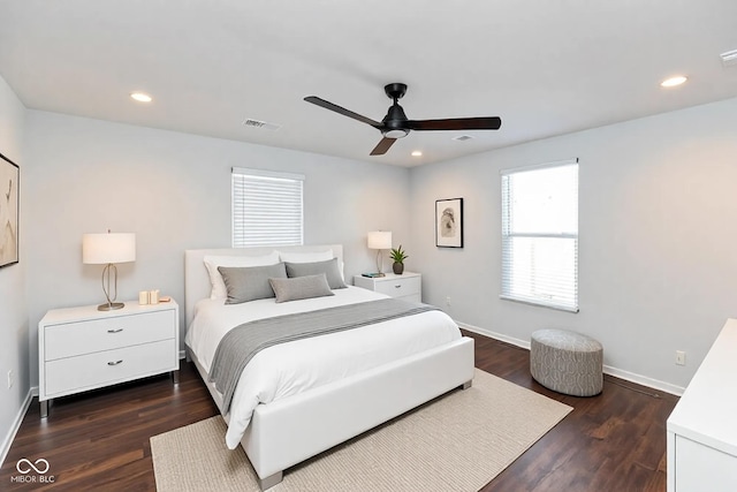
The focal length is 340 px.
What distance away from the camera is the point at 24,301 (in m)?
2.83

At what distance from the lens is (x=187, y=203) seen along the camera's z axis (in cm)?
370

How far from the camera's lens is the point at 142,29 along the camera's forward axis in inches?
69.4

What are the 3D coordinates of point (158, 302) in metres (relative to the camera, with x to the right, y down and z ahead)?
(-1.97, 0.53, 3.18)

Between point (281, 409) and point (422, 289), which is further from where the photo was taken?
point (422, 289)

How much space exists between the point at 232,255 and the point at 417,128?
258 cm

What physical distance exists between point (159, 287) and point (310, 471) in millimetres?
2557

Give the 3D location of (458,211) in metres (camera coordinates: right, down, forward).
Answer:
(1.28, -0.49, 4.80)

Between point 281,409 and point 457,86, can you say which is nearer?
point 281,409

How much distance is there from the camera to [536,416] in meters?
2.60

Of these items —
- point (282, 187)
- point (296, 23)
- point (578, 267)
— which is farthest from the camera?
point (282, 187)

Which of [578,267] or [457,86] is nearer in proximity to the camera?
[457,86]

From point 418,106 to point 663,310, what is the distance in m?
2.84

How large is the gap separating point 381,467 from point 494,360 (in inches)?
83.9

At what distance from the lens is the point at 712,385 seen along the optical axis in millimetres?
1295

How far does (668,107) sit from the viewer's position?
9.36 ft

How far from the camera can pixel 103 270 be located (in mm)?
3256

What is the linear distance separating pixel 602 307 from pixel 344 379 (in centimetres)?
281

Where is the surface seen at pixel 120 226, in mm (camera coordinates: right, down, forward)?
(-2440, -192, 3338)

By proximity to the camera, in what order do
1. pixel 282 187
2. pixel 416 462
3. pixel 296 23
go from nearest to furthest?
pixel 296 23 < pixel 416 462 < pixel 282 187

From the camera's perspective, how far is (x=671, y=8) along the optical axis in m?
1.60

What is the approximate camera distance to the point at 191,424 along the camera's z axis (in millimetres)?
2482

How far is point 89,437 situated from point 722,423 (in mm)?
3343
